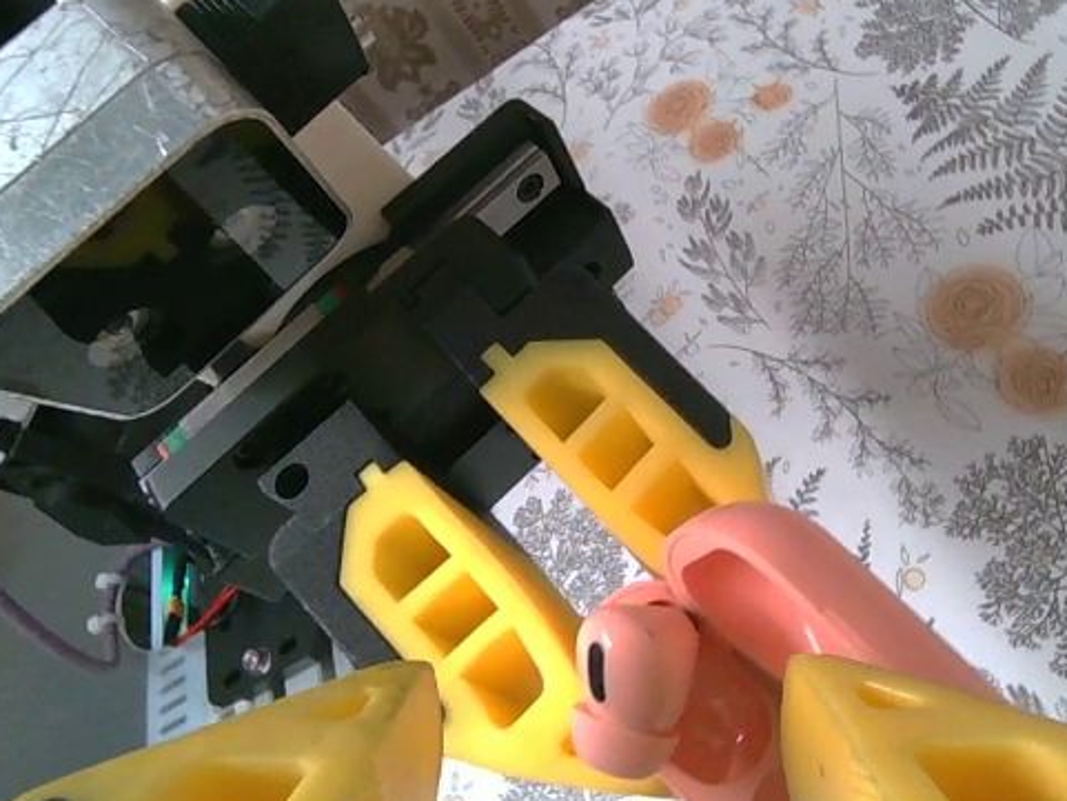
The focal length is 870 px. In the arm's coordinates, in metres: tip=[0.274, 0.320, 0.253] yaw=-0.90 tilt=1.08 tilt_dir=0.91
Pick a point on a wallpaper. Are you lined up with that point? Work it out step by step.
Wallpaper: at (937, 134)
Spot straight below the gripper: (647, 716)
Offset right in the image ≈ 0.073 m
Offset up in the image ≈ 0.295 m
Image right, in the arm's axes = (cos(yaw), sin(yaw)) = (cos(-0.90), sin(-0.90)) = (0.622, -0.783)
Image up, in the arm's axes = (-sin(yaw), cos(yaw)) = (0.783, 0.622)
Move = offset right · image right + offset up · image up = 0.073 · (0.622, -0.783) + 0.295 · (0.783, 0.622) = (0.276, 0.126) m
Target = tip + move = (0.274, 0.320) + (0.276, 0.126) = (0.550, 0.446) m
Length of the move = √(0.276² + 0.126²) = 0.303 m
Lined up (within 0.02 m)? 0.303 ≥ 0.02, so no
